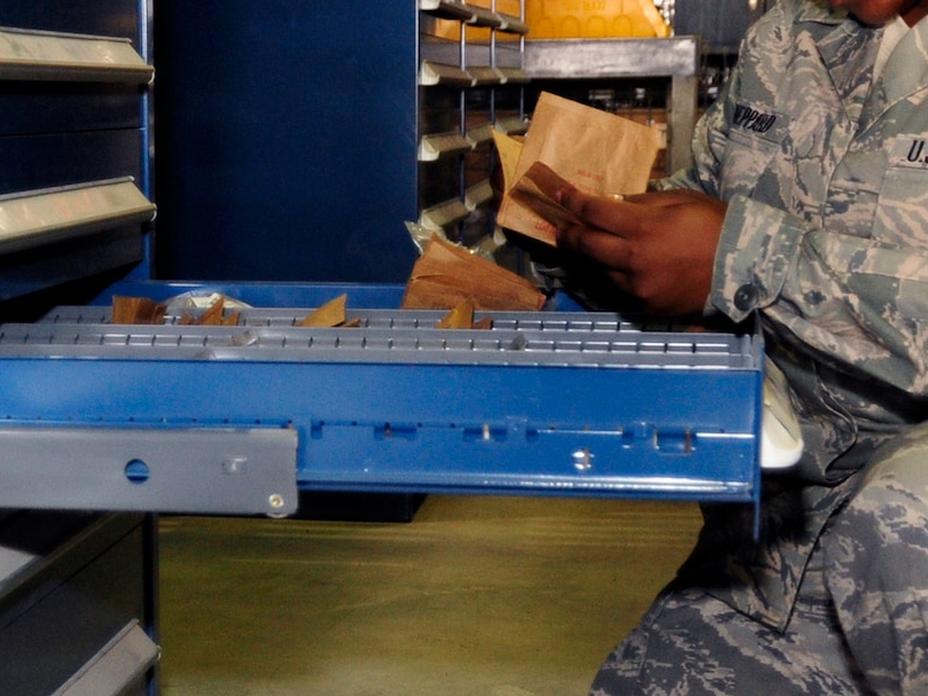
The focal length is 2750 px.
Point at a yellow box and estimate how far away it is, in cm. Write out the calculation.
Position in the image: (594, 16)
Endpoints: (528, 16), (661, 16)
Apparent span = 661 - 528 = 133 px
Real span ≈ 23.1 cm
Distance from the camera = focal length × real span / apparent span = 2750 × 23.1 / 133 = 477.6 cm
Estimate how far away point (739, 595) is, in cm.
235.0
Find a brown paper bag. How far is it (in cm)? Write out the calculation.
Position in the image: (576, 158)
Endpoints: (496, 204), (645, 124)
Apparent span = √((645 - 496)² + (204 - 124)²) = 169 px
Real span ≈ 13.9 cm
Distance from the camera = focal length × real span / apparent span = 2750 × 13.9 / 169 = 226.2 cm
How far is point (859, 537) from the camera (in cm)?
208.6
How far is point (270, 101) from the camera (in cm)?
372.8
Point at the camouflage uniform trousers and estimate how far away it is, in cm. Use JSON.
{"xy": [890, 670], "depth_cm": 209.6}
